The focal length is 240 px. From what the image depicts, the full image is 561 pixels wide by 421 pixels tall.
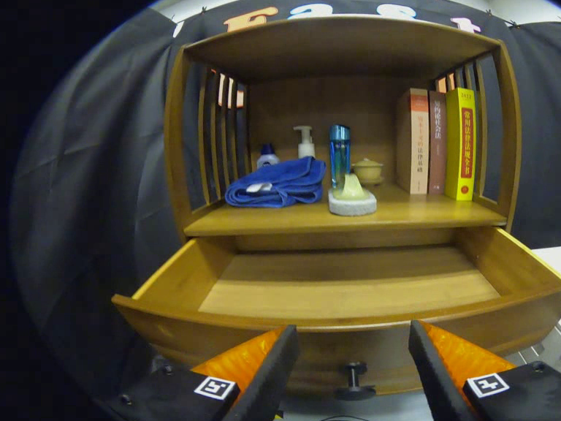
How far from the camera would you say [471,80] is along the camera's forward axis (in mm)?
321

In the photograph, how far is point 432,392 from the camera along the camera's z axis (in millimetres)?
56

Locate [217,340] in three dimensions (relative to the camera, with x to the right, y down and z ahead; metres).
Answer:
(-0.071, 0.136, 0.194)

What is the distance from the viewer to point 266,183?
0.470 metres

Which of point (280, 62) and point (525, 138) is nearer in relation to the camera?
point (280, 62)

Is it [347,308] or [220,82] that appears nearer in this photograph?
[347,308]

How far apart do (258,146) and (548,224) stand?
139.9 cm

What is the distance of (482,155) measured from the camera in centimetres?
32.9

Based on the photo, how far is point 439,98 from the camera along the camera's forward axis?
0.393m

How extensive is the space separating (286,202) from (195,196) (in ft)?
2.605

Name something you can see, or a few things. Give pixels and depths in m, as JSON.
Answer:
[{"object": "folded blue towel", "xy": [279, 183], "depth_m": 0.468}, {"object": "drawer", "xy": [345, 294], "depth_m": 0.352}, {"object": "tall blue bottle", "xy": [339, 153], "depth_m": 0.597}, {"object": "white pump bottle", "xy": [304, 142], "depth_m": 0.632}, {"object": "pale sponge-like block", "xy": [353, 205], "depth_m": 0.355}, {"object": "countertop", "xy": [432, 214], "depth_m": 0.322}]

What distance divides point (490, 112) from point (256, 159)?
90.6cm

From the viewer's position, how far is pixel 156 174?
0.983m

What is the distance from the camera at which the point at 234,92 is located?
0.569 meters

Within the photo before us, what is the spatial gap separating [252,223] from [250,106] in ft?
1.581

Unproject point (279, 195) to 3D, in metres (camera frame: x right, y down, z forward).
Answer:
(-0.003, -0.032, 0.452)

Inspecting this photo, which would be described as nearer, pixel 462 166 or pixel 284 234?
pixel 462 166

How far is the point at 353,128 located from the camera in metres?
0.622
